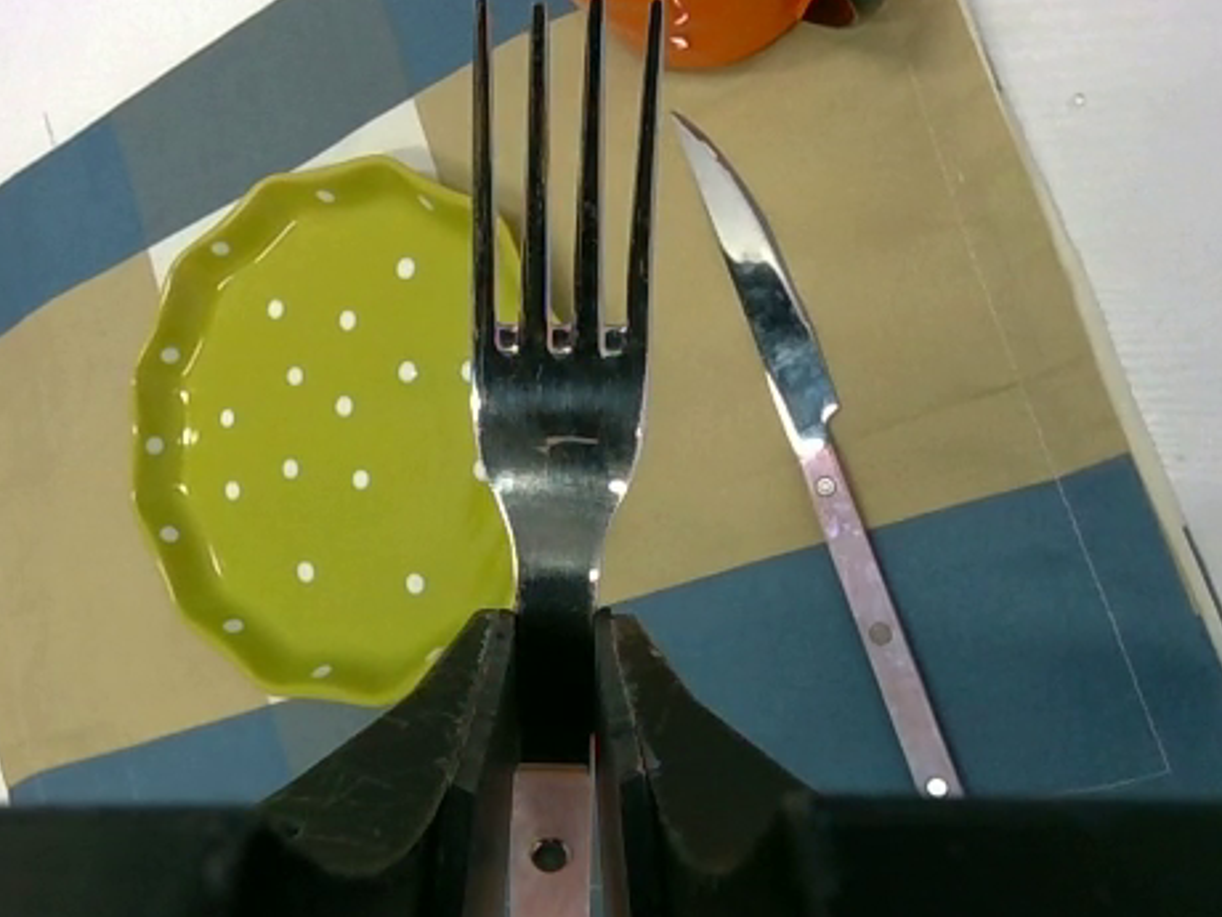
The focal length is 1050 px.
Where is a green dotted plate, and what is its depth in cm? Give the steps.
Pixel: (312, 453)
Edge pixels: (282, 173), (340, 699)
Size in the image = √((340 − 282)² + (699 − 173)²) = 529 px
Physical size ≈ 19.2 cm
Depth = focal length × physical size ÷ size in the image = 1050 × 19.2 ÷ 529 = 38.1 cm
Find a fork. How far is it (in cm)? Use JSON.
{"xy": [564, 346], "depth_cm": 13.9}
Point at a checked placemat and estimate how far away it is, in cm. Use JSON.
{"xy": [989, 309], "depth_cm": 29.6}
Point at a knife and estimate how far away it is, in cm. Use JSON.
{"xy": [814, 479], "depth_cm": 31.6}
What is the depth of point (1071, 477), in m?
0.29
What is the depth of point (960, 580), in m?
0.30
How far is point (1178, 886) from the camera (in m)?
0.03
